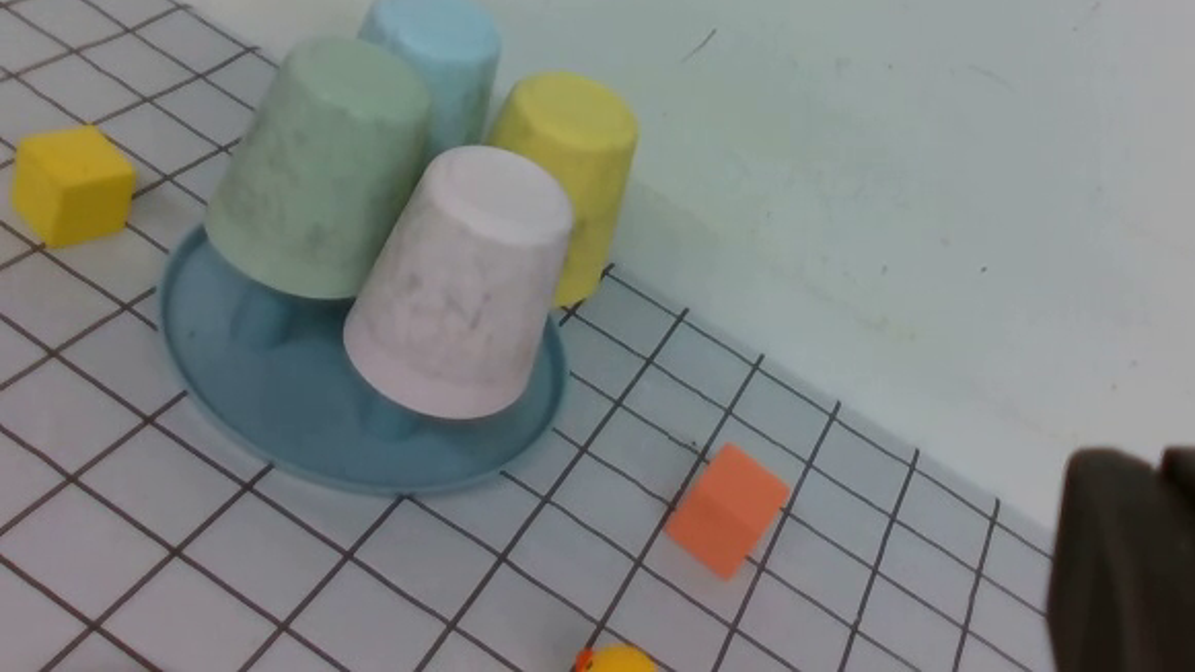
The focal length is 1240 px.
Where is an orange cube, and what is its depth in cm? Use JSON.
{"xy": [733, 502], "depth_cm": 46.7}
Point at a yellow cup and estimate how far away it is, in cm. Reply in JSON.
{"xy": [560, 118], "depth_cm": 45.0}
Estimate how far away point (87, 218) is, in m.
0.475
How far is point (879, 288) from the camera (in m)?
0.551
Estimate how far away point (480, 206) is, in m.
0.390
